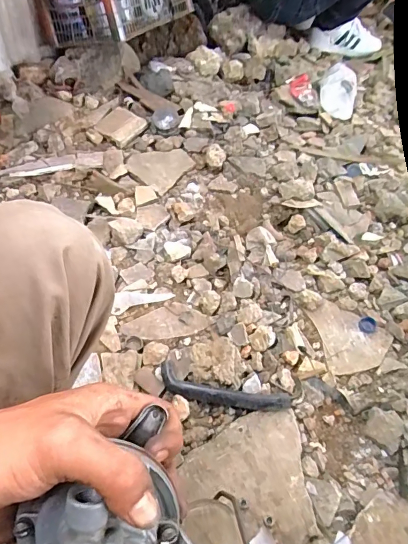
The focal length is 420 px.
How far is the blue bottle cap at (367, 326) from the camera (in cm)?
77.5
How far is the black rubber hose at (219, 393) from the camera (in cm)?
66.9
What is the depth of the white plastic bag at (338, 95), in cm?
113.4
